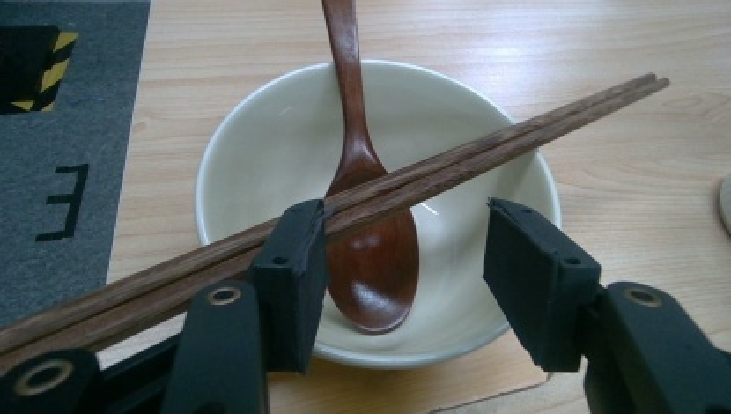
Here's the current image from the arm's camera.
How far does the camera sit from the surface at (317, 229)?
9 centimeters
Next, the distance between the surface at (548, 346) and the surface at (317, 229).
5 centimeters
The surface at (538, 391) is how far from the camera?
16 centimeters
